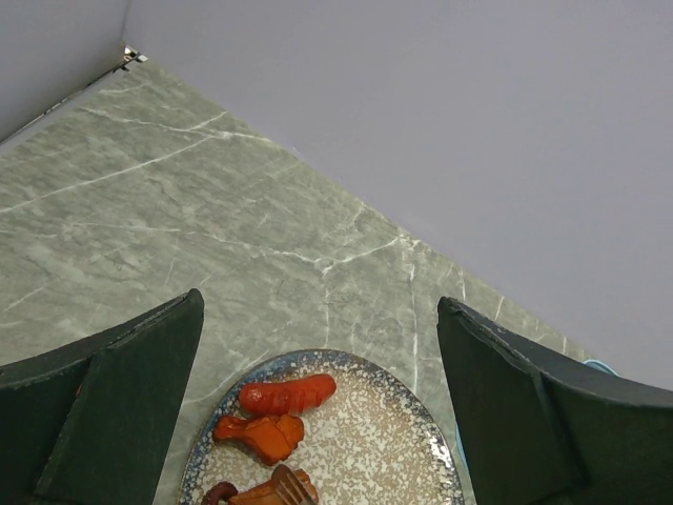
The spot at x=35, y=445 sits 68 mm from the camera.
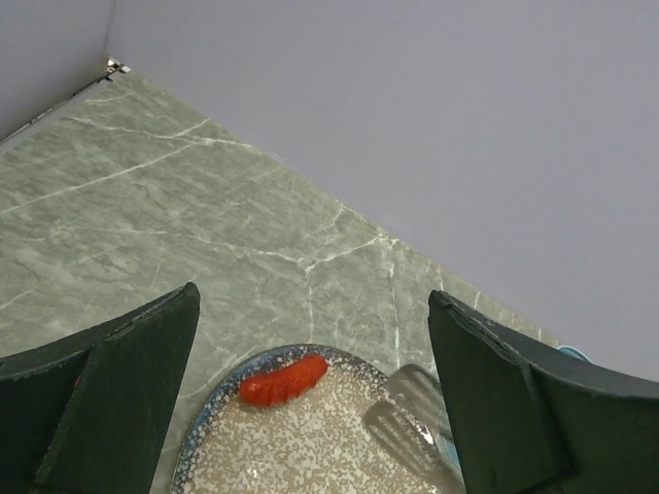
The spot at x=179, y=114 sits 531 mm from the camera.
